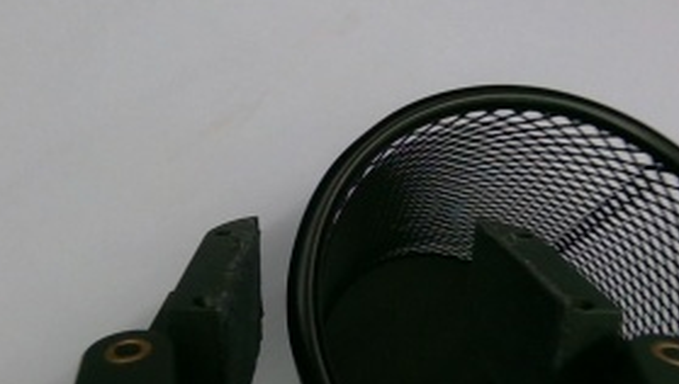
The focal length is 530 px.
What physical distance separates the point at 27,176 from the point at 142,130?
5.0cm

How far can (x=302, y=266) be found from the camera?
0.306 ft

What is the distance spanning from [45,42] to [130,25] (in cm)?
4.0

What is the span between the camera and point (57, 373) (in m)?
0.18

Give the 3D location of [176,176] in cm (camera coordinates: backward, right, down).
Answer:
(-21.6, -6.7, -0.6)

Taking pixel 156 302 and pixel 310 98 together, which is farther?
pixel 310 98

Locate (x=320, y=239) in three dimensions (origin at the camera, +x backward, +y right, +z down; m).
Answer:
(-0.096, -0.004, 0.009)

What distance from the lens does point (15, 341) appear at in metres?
0.18

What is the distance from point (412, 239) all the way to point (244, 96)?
0.328 ft

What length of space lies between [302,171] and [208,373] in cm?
14.9

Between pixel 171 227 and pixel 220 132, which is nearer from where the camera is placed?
pixel 171 227

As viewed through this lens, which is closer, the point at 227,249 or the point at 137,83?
the point at 227,249

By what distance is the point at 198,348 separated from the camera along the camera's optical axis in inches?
2.94

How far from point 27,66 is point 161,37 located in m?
0.06

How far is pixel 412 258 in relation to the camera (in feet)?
0.66

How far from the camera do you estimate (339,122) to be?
0.23 metres

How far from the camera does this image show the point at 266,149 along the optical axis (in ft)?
0.73

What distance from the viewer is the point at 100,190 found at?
212 millimetres

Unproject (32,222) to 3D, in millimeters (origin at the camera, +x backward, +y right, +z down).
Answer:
(-205, -122, 12)

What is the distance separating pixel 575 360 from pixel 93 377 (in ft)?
0.21

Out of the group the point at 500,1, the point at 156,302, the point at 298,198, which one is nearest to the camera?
the point at 156,302

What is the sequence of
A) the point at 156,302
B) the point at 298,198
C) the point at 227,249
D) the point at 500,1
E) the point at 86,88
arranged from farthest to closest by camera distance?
1. the point at 500,1
2. the point at 86,88
3. the point at 298,198
4. the point at 156,302
5. the point at 227,249

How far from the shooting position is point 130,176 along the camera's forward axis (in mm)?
216
